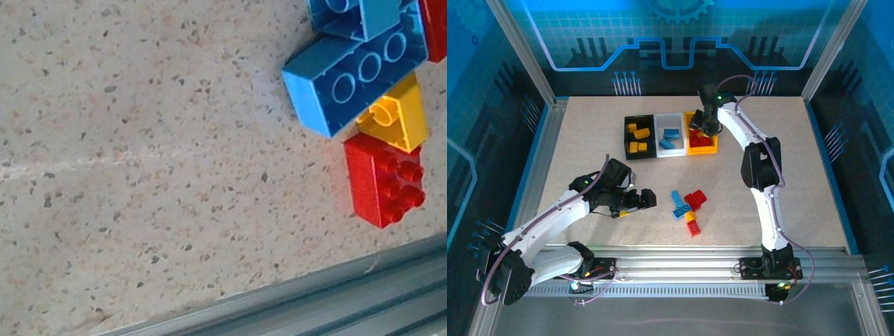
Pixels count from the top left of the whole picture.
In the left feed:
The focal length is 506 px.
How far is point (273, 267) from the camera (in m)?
0.259
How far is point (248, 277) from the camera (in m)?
0.252
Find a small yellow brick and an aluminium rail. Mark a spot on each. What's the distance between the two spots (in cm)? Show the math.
Small yellow brick: at (394, 116), depth ≈ 23.0 cm
Aluminium rail: at (292, 321), depth ≈ 28.8 cm
Difference in the image plane ≈ 12.0 cm
Depth difference = 28.8 − 23.0 = 5.8 cm
Total distance = √(difference in the image plane² + depth difference²) = √(12.0² + 5.8²) = 13.3 cm
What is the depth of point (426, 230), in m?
0.320
